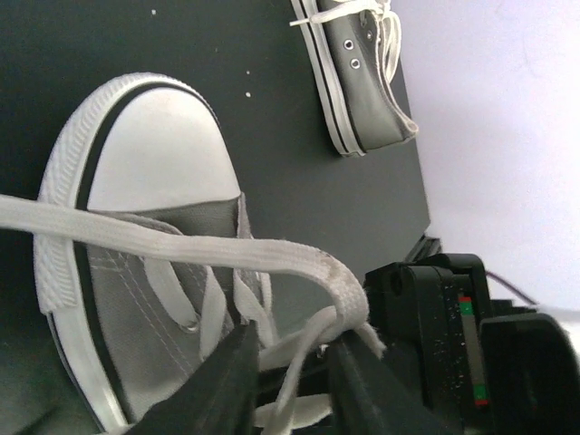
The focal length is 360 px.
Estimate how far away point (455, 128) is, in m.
0.651
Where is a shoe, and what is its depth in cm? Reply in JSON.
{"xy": [351, 36], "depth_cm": 31.8}
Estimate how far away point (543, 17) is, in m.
0.550
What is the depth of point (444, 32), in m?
0.617
